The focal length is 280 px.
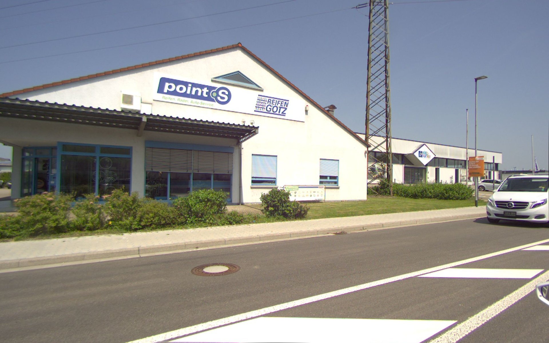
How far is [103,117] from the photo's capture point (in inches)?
466

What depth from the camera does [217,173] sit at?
18.4 metres

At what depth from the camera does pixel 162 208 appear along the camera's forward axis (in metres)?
8.45

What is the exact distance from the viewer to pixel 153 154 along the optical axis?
13.6 meters

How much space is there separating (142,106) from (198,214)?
6785mm

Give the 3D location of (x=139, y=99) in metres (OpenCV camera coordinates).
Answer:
(-6.50, -3.40, 13.41)

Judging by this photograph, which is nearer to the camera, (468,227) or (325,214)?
(468,227)

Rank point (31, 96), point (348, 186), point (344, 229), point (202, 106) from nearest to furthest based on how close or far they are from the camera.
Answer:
point (344, 229)
point (31, 96)
point (202, 106)
point (348, 186)

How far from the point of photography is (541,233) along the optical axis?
8031mm

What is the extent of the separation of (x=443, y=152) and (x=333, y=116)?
37374mm

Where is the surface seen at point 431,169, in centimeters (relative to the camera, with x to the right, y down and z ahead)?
(2572, -74, 4686)

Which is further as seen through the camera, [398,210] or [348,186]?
[348,186]

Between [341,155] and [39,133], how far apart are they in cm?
1655

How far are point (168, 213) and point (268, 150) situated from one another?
9.19 meters

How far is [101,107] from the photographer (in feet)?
34.3

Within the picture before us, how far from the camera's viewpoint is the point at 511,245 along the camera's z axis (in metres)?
6.60

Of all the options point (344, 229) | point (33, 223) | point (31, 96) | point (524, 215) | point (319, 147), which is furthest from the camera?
point (319, 147)

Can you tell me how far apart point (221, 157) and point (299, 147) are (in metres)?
5.26

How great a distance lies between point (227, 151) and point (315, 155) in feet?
20.3

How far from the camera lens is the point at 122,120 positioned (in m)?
12.2

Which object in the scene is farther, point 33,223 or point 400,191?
point 400,191

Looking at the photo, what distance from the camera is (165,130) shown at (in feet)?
45.6

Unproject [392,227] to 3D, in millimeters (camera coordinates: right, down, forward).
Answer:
(3885, 1744, 9466)
